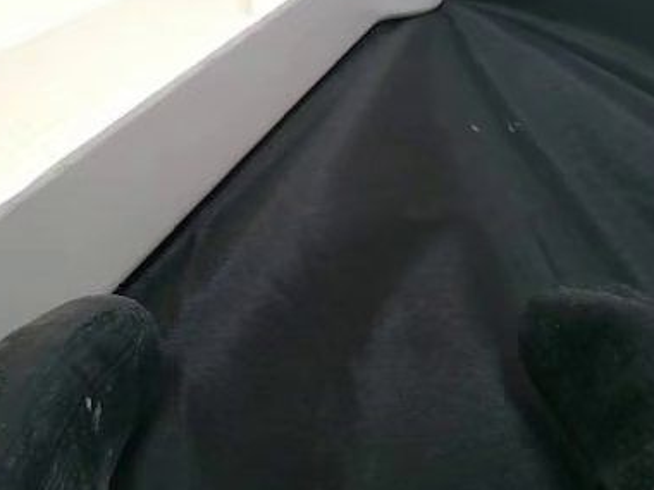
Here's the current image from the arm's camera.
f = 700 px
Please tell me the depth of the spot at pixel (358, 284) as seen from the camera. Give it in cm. 12.9
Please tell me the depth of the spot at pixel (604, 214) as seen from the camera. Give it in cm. 15.0
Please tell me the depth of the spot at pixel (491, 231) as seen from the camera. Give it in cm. 14.4
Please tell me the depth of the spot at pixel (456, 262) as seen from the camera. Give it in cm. 13.6
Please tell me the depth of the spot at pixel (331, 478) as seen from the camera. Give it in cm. 9.3
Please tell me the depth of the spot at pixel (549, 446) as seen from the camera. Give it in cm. 9.8
